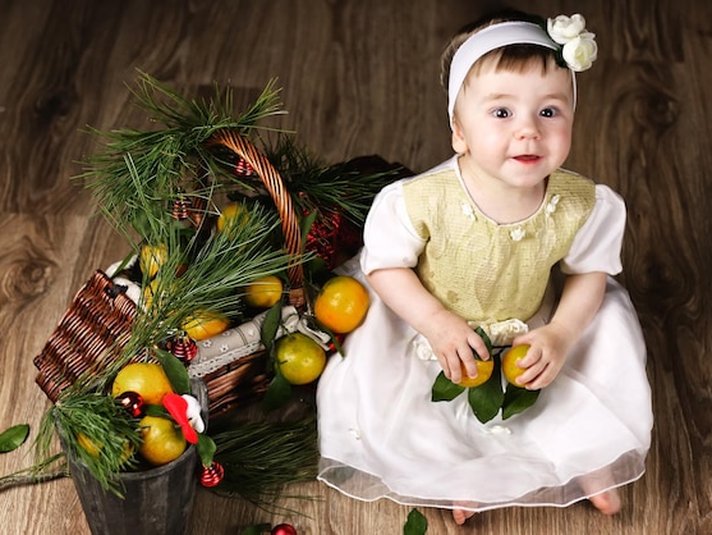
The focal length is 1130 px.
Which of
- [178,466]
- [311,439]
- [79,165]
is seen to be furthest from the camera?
[79,165]

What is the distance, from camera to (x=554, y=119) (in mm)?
1428

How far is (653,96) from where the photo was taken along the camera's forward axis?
2345mm

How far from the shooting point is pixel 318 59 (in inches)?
94.1

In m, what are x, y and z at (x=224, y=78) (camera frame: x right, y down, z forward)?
(-0.27, -0.39, 2.33)

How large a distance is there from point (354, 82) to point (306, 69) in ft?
0.35

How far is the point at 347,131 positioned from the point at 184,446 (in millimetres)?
995

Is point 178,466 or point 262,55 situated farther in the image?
point 262,55

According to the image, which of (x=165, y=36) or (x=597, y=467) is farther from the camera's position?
(x=165, y=36)

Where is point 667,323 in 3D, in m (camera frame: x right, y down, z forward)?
(0.52, 0.09, 1.90)

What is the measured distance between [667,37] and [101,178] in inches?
55.7

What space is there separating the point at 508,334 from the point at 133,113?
3.22 ft

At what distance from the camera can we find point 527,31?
1415 mm

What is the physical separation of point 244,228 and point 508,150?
388 millimetres

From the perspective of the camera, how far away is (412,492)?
1.55m

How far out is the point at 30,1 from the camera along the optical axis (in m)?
2.46

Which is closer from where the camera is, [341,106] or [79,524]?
[79,524]

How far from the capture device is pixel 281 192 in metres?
1.51

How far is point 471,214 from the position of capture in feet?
4.99

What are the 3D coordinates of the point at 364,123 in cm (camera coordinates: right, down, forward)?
(2, -29, 226)

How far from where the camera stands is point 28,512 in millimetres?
1581

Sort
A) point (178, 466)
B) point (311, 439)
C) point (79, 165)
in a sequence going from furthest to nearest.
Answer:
1. point (79, 165)
2. point (311, 439)
3. point (178, 466)

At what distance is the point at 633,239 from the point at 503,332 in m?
0.53
